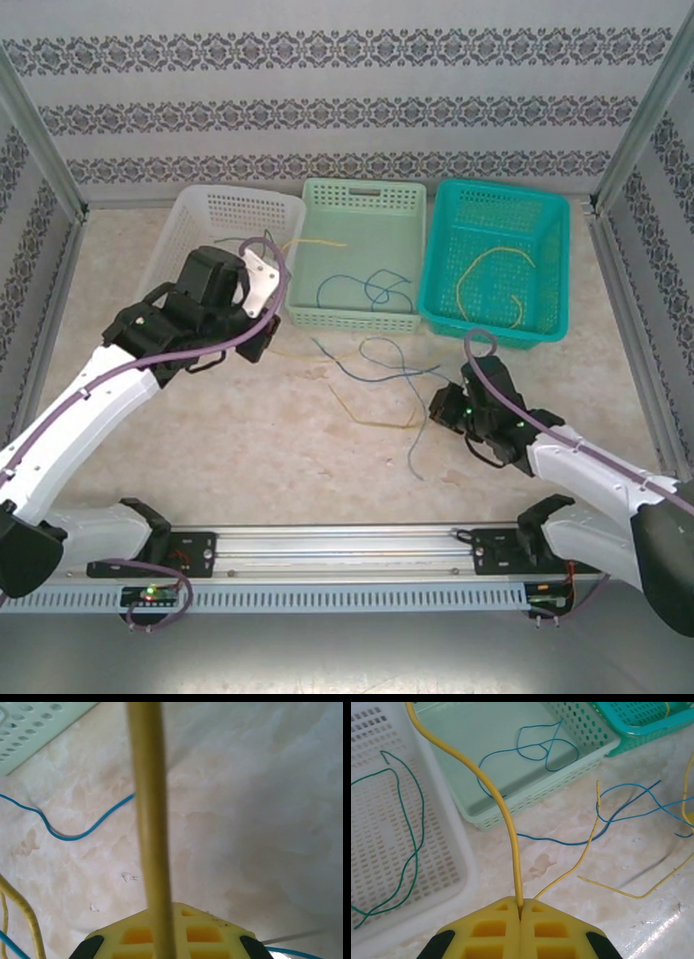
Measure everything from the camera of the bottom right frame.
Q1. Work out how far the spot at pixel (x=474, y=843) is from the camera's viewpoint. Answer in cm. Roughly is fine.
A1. I'd say 35 centimetres.

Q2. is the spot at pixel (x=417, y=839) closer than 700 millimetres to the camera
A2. Yes

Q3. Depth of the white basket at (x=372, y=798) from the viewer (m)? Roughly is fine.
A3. About 0.37 metres.

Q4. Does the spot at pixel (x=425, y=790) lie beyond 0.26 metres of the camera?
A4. Yes

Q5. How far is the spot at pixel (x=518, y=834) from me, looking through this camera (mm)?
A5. Around 346 millimetres.

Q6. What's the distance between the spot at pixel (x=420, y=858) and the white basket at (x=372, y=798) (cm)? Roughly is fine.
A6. Around 15 centimetres.

